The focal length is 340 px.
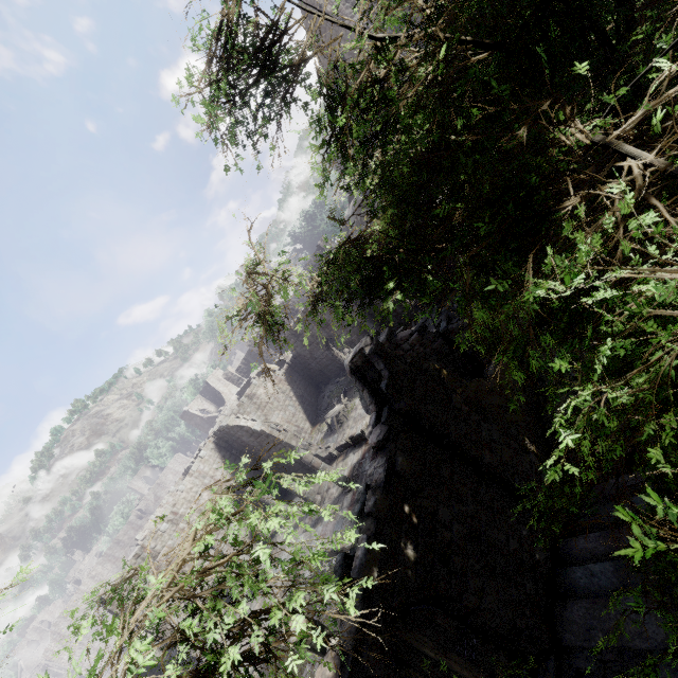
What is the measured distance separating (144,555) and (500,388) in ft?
69.1

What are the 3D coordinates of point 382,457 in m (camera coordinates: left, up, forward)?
(-0.92, -2.46, 7.07)

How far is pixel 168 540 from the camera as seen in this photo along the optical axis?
2012cm

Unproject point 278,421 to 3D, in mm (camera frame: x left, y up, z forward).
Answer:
(5082, -6849, 28281)

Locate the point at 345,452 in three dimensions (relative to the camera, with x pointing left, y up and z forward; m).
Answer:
(-0.42, -6.93, 20.62)

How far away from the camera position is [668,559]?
2660 mm

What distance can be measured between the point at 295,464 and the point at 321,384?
32.8 feet

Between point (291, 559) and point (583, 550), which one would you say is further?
point (583, 550)

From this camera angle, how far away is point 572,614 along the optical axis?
6.77 m

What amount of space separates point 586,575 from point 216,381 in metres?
45.4

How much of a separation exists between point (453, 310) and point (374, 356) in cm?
657

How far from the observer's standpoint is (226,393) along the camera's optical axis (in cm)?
4619

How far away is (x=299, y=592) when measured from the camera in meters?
1.76

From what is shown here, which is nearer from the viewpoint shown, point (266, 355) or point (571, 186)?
point (571, 186)

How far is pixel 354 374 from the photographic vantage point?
8.76 meters

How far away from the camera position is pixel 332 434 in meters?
24.8

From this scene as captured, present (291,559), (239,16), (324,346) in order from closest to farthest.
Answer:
(291,559) < (239,16) < (324,346)

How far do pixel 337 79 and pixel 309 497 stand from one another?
1997 centimetres

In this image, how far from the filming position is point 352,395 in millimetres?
26109

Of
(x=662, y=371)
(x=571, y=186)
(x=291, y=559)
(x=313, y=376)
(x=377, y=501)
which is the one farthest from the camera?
(x=313, y=376)

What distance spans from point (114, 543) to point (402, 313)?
6253 cm

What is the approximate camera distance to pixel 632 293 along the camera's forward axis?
1.54 m
